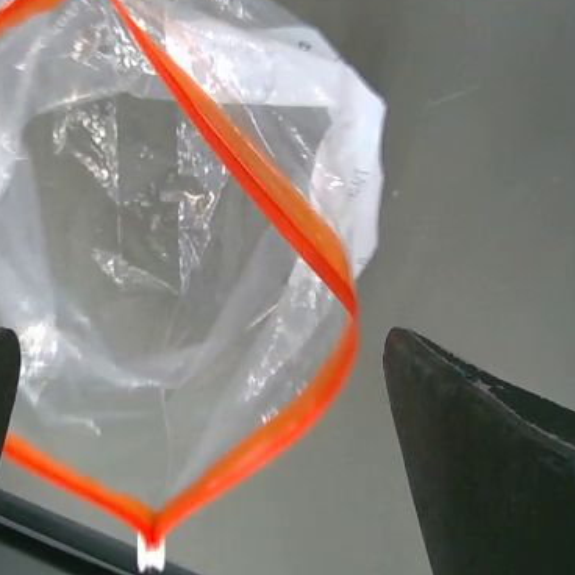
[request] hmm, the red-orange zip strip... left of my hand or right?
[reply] Right.
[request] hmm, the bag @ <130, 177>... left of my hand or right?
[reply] Left.
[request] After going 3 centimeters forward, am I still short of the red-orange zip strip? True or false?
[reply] True.
